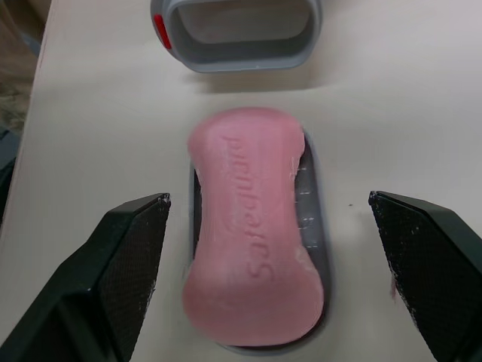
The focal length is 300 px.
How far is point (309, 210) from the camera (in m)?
0.110
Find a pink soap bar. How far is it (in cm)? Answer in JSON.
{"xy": [253, 292], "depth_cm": 8.6}
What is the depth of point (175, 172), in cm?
12.7
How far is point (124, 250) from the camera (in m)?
0.066
